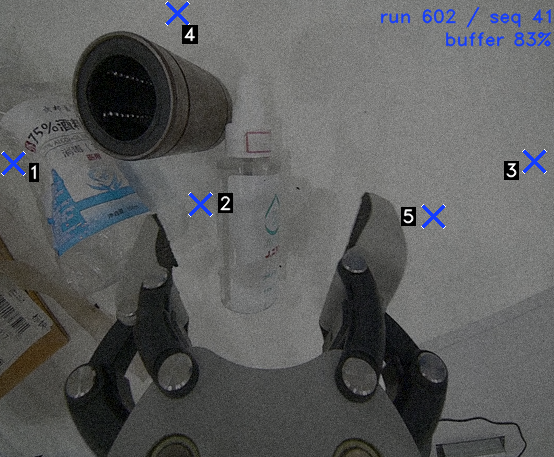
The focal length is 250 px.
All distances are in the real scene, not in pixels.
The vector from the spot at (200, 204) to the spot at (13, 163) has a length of 0.18 m.
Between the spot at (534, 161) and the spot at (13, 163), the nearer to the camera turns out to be the spot at (534, 161).
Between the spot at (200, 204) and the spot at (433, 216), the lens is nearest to the spot at (433, 216).
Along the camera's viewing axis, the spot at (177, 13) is 0.14 m out.
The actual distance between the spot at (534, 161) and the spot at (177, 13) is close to 0.23 m.
